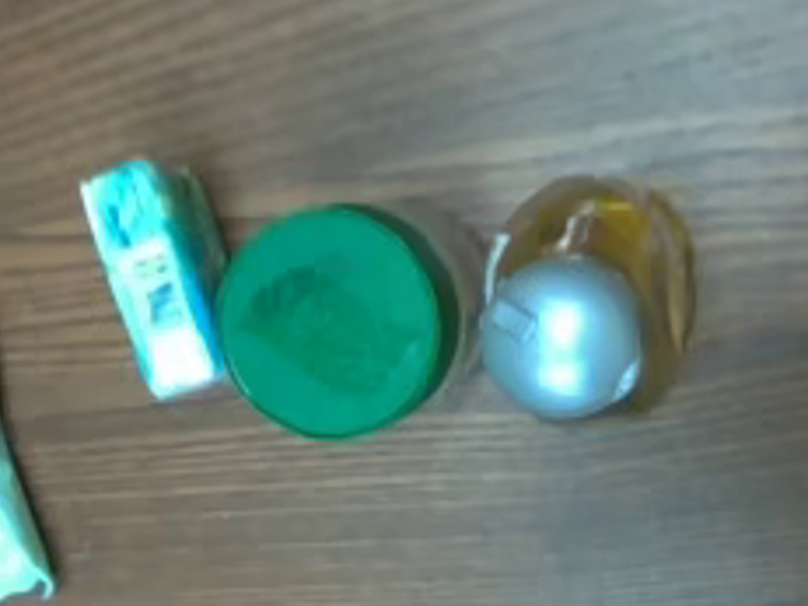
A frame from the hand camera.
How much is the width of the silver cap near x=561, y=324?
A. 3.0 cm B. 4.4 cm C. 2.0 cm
A

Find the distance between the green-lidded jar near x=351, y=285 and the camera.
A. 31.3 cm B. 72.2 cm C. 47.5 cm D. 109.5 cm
A

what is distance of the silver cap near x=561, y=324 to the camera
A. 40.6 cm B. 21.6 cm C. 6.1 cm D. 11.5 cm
B

